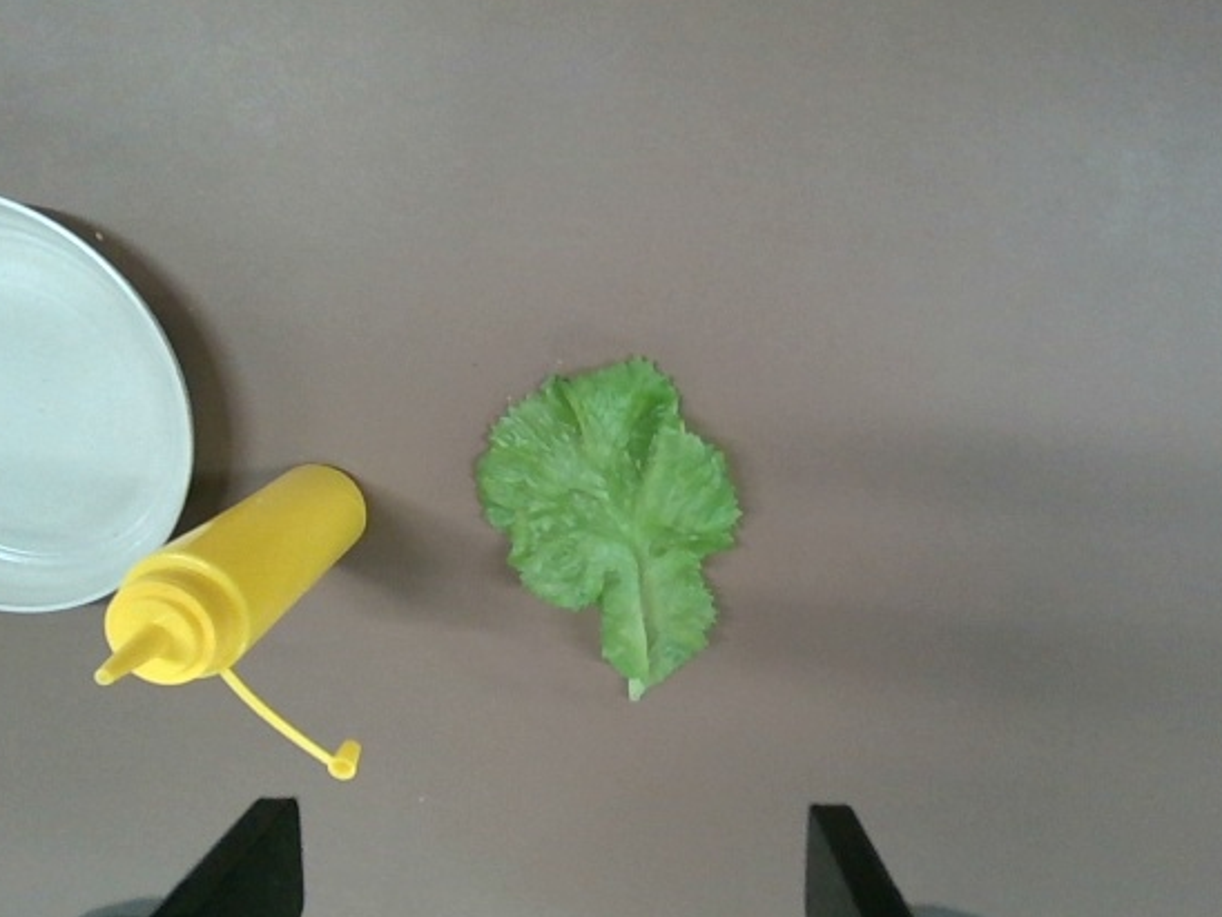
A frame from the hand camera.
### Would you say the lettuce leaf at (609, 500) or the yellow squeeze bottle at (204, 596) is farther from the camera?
The lettuce leaf

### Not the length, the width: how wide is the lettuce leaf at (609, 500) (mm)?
110 millimeters

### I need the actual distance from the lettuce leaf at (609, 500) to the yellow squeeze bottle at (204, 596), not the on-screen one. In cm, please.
18.2 centimeters

